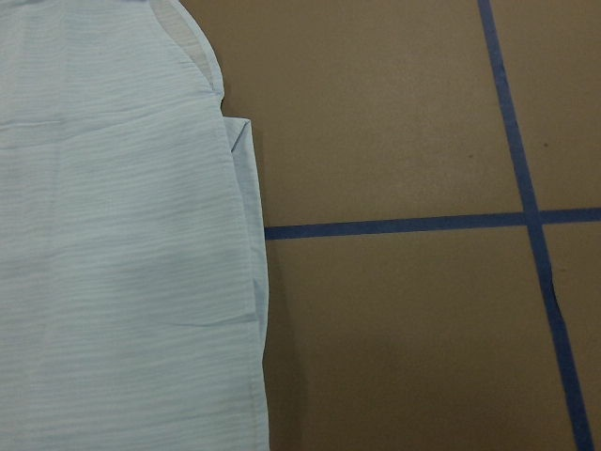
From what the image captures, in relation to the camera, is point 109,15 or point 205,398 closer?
point 205,398

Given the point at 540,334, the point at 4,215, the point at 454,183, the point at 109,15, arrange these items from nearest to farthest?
1. the point at 540,334
2. the point at 454,183
3. the point at 4,215
4. the point at 109,15

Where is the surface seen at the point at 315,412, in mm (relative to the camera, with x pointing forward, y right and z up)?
(267, 8, -116)

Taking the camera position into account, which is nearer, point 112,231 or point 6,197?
point 112,231

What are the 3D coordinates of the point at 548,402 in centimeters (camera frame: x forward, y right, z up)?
(25.7, 14.7, -10.6)

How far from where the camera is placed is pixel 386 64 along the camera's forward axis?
1.179 feet

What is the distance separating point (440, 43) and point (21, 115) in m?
0.364

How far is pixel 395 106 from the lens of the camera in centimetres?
34.3

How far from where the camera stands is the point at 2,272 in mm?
320

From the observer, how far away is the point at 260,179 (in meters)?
0.331

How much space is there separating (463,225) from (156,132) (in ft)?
0.819

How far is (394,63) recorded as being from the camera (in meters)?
0.359

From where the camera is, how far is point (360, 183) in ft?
1.054

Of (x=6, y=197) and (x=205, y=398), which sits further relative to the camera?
(x=6, y=197)

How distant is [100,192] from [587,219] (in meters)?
0.354

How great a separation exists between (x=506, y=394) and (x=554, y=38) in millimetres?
282

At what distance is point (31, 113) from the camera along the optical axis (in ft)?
1.233

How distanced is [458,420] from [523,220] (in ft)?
0.458

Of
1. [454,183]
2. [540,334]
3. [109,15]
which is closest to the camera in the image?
[540,334]

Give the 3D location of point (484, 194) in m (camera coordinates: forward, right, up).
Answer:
(0.309, 0.130, 0.021)

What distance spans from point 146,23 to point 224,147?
166mm

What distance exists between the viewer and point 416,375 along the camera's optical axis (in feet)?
0.885

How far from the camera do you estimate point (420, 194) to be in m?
0.314
